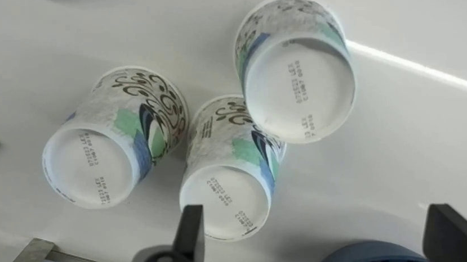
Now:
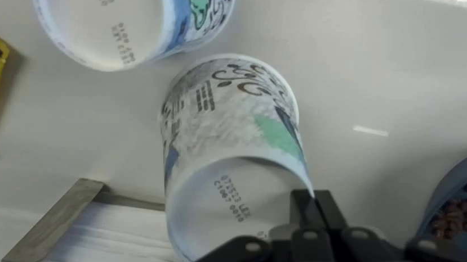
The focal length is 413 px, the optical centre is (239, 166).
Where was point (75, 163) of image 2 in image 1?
[32, 226]
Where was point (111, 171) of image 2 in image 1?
[62, 232]
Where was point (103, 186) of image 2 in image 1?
[54, 246]
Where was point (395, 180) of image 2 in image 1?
[289, 261]
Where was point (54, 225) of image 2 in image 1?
out of view
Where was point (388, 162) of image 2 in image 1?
[285, 248]
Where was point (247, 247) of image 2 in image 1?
on the gripper
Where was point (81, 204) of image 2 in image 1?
out of view
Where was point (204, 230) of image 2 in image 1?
out of view
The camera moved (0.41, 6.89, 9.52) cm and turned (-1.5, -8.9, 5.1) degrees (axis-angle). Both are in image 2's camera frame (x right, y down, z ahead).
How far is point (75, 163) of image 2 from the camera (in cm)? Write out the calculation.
Same point in image 1: (32, 226)
Lens distortion: small
Without the rotation = (32, 226) rotated by (1.5, 8.9, -5.1) degrees = (113, 226)
Disparity in y = 226 − 163 = 63 px
Pixels from centre = 226 − 166 = 60 px
Depth = (focal length × move down − pixels from centre × move ahead) ÷ disparity = (413 × 6.89 − 60 × 9.52) ÷ 63 = (2845.57 − 571.2) ÷ 63 = 2274.37 ÷ 63 = 36.1 cm
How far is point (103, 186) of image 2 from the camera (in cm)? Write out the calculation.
Same point in image 1: (54, 246)
Lens distortion: small
Without the rotation = (54, 246) rotated by (1.5, 8.9, -5.1) degrees = (134, 243)
Disparity in y = 243 − 186 = 57 px
Pixels from centre = 243 − 166 = 77 px
Depth = (focal length × move down − pixels from centre × move ahead) ÷ disparity = (413 × 6.89 − 77 × 9.52) ÷ 57 = (2845.57 − 733.04) ÷ 57 = 2112.53 ÷ 57 = 37.1 cm
